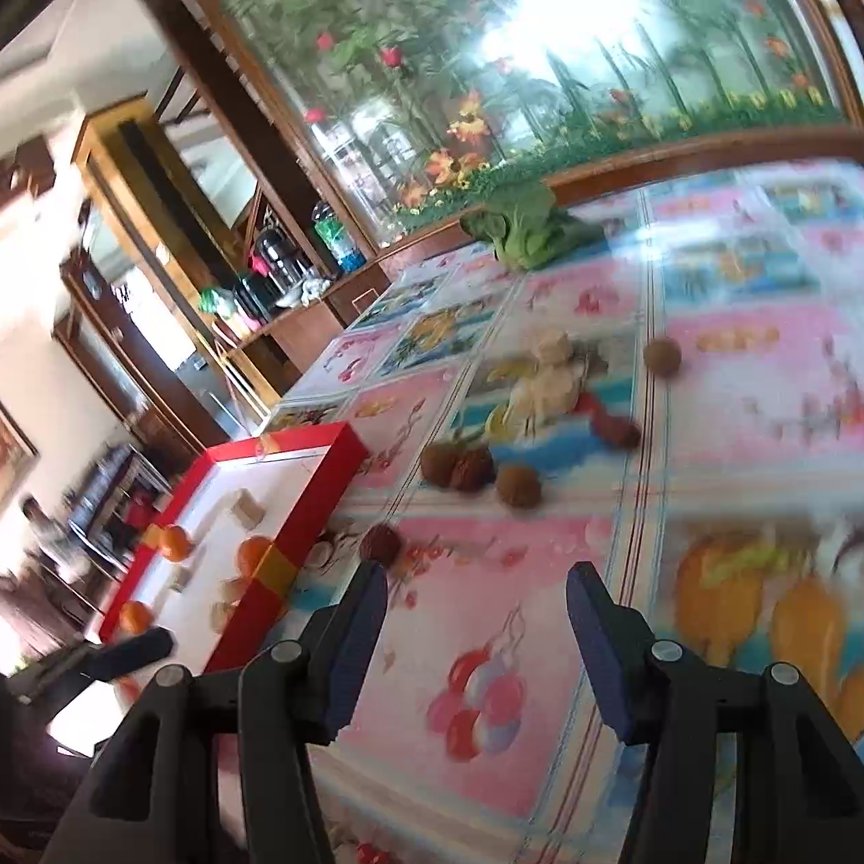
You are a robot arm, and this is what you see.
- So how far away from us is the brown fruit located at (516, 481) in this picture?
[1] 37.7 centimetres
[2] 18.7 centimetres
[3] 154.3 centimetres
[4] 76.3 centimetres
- 2
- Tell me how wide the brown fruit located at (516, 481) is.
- 2.0 centimetres
